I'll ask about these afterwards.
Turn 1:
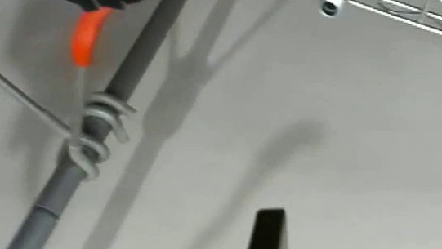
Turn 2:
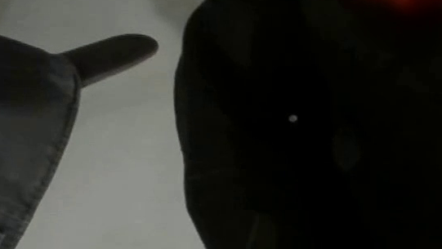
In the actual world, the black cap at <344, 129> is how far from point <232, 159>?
~0.046 m
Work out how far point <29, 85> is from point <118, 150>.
~0.632 m
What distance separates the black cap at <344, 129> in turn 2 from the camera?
~0.187 m
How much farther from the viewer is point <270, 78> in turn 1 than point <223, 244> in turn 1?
~0.187 m
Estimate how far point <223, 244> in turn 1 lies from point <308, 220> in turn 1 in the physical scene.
~0.112 m
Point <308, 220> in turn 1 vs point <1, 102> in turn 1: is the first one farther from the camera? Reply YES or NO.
NO
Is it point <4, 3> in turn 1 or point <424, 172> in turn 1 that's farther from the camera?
point <4, 3> in turn 1
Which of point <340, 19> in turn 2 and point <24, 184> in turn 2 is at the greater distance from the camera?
point <24, 184> in turn 2
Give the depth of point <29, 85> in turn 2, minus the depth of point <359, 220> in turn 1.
-0.418 m
